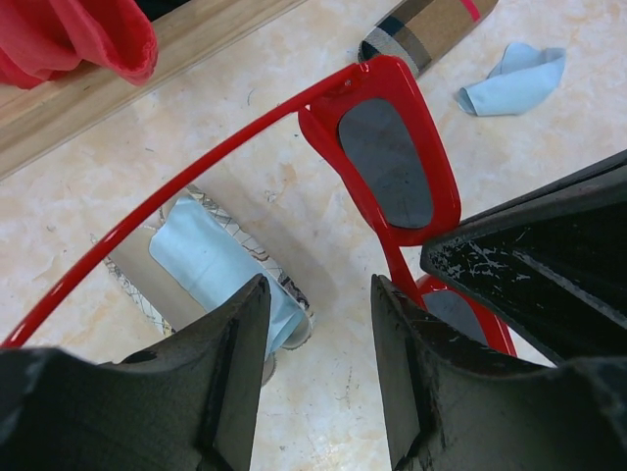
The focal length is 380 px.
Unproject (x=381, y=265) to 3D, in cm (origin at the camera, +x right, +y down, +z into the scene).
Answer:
(5.4, 2.5, 32.8)

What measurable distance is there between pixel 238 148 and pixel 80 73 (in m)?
0.133

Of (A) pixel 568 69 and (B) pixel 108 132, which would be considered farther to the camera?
(A) pixel 568 69

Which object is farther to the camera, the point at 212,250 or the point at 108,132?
the point at 108,132

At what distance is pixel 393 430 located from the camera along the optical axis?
0.106 m

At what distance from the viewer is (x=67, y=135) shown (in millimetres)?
335

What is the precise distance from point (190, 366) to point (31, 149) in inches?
13.89

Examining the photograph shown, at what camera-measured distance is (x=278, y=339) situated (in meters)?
0.277

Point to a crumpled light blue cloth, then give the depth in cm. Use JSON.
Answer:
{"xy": [514, 80], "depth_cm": 33.8}

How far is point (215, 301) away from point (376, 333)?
19.9 centimetres

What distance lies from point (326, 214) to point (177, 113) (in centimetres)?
16.7

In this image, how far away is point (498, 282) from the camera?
0.117m

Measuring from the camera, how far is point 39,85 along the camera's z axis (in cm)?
29.5

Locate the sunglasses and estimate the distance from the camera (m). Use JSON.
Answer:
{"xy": [387, 162], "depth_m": 0.133}

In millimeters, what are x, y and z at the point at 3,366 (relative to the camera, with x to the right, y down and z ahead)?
(-28, 12, 34)

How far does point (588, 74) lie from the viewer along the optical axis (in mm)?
378

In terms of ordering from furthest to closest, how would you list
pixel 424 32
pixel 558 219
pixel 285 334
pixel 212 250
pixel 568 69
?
pixel 568 69, pixel 424 32, pixel 212 250, pixel 285 334, pixel 558 219

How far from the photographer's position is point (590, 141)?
0.361 m

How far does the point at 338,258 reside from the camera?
0.327m

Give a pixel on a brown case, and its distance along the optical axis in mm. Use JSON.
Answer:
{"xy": [431, 29], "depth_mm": 339}
